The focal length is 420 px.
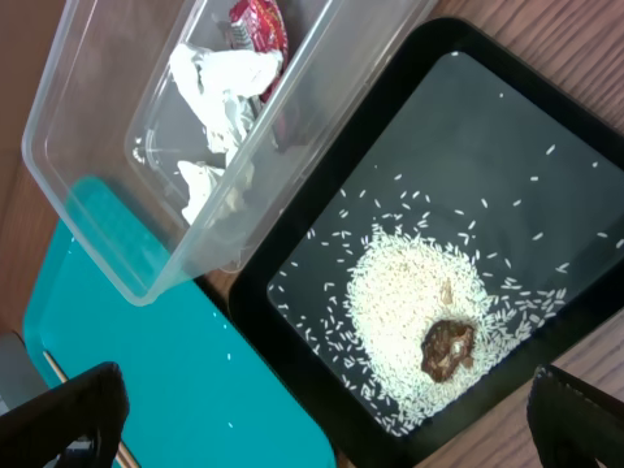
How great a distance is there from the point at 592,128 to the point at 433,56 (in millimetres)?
106

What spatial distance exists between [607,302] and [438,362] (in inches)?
4.34

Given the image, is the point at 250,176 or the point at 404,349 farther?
the point at 404,349

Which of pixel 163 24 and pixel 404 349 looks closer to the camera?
pixel 404 349

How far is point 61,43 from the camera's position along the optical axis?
1.025 ft

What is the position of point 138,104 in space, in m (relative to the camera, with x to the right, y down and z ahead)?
(-0.166, -0.124, 0.409)

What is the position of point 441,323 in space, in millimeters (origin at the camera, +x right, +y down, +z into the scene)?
(92, 63, 297)

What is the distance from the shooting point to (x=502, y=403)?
28.4 centimetres

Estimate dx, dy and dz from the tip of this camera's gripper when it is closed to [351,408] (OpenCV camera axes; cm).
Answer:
(3.0, 10.8, 24.9)

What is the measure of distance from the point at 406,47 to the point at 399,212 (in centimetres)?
11.1

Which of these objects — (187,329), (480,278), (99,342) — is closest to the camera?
(480,278)

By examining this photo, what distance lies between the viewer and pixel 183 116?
1.291 ft

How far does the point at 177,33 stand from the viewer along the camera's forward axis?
37.9 cm

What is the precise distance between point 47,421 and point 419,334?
269mm

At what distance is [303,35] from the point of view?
31.9cm

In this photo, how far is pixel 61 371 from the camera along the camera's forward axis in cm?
56.8

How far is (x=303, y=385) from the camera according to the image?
354 millimetres

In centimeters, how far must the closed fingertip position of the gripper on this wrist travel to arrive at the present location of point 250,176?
19.8

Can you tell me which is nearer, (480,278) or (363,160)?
(480,278)

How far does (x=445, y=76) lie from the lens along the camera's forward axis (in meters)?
0.28

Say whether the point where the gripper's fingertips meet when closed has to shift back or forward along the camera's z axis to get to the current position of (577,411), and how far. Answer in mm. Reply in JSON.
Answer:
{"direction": "back", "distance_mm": 20}

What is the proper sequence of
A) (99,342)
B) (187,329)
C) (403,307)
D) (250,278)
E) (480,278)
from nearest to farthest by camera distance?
(480,278) → (403,307) → (250,278) → (187,329) → (99,342)

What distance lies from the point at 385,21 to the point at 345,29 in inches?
1.84

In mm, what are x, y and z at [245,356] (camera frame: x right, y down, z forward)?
(-62, 115, 398)

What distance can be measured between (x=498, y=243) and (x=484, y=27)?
13.7cm

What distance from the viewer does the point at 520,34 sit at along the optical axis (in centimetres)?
25.0

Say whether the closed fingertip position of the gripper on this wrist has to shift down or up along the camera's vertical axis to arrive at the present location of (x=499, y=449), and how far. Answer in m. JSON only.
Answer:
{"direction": "down", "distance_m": 0.116}
